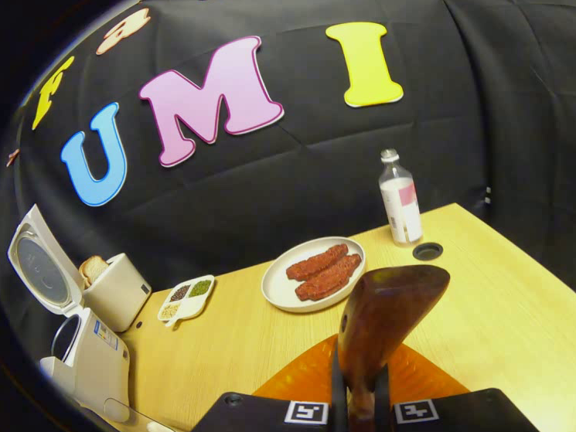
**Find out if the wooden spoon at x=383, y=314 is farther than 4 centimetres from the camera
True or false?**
True

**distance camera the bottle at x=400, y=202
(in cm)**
39

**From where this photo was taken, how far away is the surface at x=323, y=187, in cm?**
63

